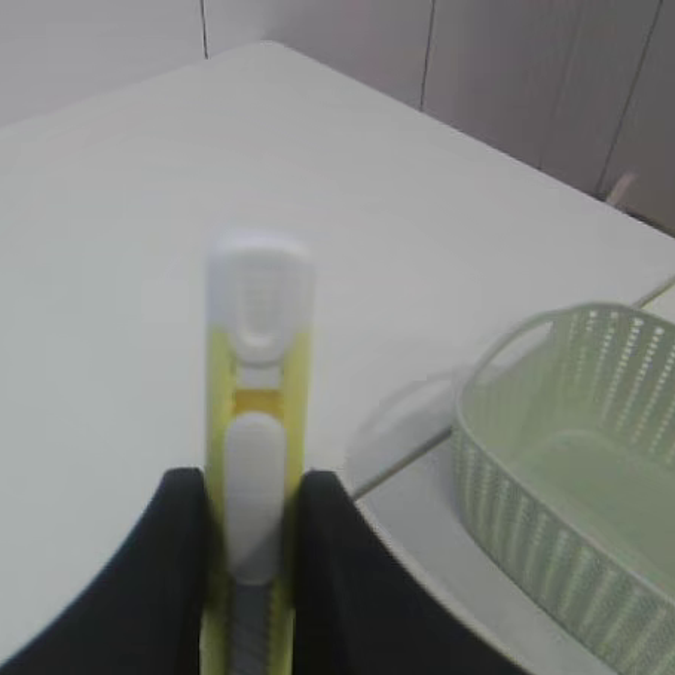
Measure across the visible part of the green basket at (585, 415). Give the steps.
Physical size ≈ 18.2 cm
Edge pixels: (583, 305), (583, 644)
Size in the image = 644 - 305 = 339 px
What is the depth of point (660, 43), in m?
1.427
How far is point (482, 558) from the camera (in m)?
0.409
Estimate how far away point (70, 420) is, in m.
0.500
